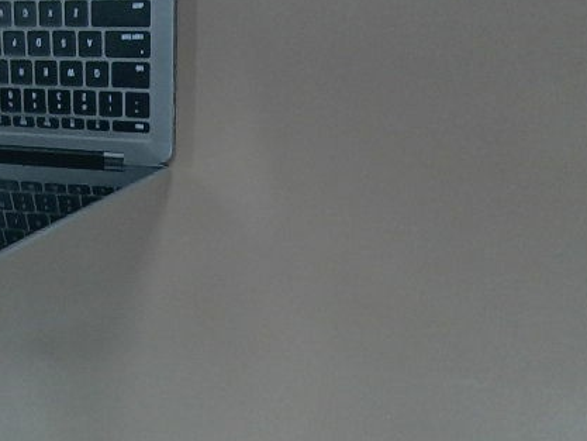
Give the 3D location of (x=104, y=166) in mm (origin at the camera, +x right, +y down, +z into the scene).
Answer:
(-124, -35, 422)

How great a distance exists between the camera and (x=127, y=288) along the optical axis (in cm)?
44.4

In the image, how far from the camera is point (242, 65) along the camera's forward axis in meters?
0.40

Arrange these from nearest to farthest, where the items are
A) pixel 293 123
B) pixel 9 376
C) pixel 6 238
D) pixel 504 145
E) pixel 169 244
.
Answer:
pixel 6 238 < pixel 504 145 < pixel 293 123 < pixel 169 244 < pixel 9 376

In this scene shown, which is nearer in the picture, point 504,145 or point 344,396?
point 504,145

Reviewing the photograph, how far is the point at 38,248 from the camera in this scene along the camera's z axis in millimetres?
457

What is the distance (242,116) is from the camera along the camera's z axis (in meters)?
0.40

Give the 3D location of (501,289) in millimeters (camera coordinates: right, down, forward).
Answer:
(119, 40, 382)

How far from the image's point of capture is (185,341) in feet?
1.44

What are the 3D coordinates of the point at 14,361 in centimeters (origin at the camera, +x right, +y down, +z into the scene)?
(-21.2, 10.7, 47.9)

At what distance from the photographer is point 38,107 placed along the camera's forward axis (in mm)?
428

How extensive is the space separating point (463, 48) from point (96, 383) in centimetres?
33.2

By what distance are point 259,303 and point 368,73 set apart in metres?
0.16

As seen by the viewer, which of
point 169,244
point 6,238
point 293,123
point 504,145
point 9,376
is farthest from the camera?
point 9,376

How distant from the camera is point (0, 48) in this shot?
42.7 cm

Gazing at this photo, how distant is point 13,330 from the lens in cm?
47.4

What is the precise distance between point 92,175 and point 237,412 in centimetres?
18.5

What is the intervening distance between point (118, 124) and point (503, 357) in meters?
0.28

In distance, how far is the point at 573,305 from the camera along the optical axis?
37.4 centimetres

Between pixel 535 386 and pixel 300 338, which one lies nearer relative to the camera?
pixel 535 386

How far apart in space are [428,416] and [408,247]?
4.22 inches

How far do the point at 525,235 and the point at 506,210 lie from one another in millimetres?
18

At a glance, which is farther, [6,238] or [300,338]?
[300,338]
